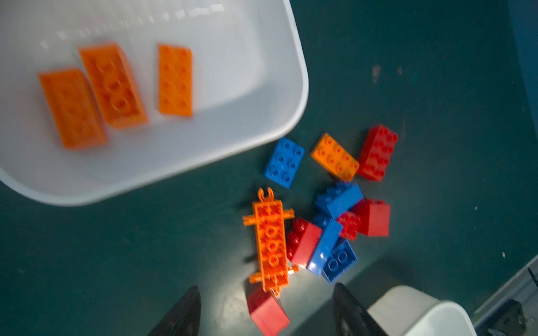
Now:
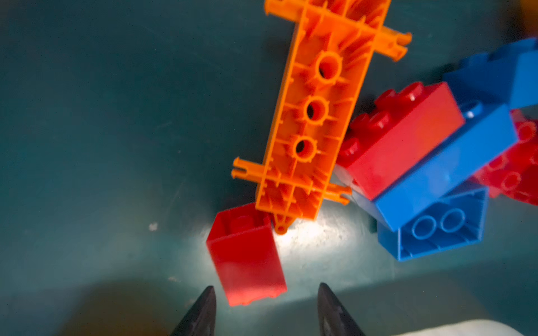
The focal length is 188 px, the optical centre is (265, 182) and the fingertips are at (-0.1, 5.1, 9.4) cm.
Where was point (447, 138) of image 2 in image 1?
[320, 236]
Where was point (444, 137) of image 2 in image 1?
[319, 236]
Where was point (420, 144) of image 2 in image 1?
[312, 242]
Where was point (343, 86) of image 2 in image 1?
[278, 235]
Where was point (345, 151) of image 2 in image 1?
[288, 254]
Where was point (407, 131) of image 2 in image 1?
[305, 240]
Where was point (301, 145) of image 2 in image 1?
[272, 259]
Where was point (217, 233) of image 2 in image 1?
[251, 309]
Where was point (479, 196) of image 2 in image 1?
[346, 243]
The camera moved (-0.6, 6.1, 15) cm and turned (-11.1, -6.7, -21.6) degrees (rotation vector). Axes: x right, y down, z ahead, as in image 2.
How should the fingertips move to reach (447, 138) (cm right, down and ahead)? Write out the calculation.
Match in image 1: (320, 236)
Lens distortion: small
Without the rotation = (320, 236) rotated by (11.1, 6.7, 21.6) degrees = (324, 220)
Disparity in x = 324 - 447 = -123 px
Pixels from centre = 324 - 265 = 59 px
Depth = (focal length * move right - pixels from centre * move ahead) / disparity = (188 * (-0.6) - 59 * 15) / (-123) = (-112.8 - 885) / (-123) = -997.8 / (-123) = 8.1 cm
Right of the camera = (x - centre x) * depth / focal length = (447 - 265) * 8.1 / 188 = 7.8 cm
Down from the camera = (y - centre y) * depth / focal length = (138 - 182) * 8.1 / 188 = -1.9 cm
From the fingertips = (right, down, depth) - fingertips = (7.8, -1.9, 8.1) - (-0.1, 5.1, 9.4) = (7.9, -7.0, -1.3) cm
Between the fingers? no
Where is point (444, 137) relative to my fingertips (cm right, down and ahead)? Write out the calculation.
Match in image 1: (319, 236)
Lens distortion: small
Without the rotation = (319, 236) rotated by (11.1, 6.7, 21.6) degrees = (323, 220)
Disparity in x = 323 - 444 = -121 px
Pixels from centre = 323 - 265 = 58 px
Depth = (focal length * move right - pixels from centre * move ahead) / disparity = (188 * (-0.6) - 58 * 15) / (-121) = (-112.8 - 870) / (-121) = -982.8 / (-121) = 8.1 cm
Right of the camera = (x - centre x) * depth / focal length = (444 - 265) * 8.1 / 188 = 7.7 cm
Down from the camera = (y - centre y) * depth / focal length = (137 - 182) * 8.1 / 188 = -1.9 cm
From the fingertips = (right, down, depth) - fingertips = (7.7, -1.9, 8.1) - (-0.1, 5.1, 9.4) = (7.8, -7.0, -1.3) cm
Between the fingers? no
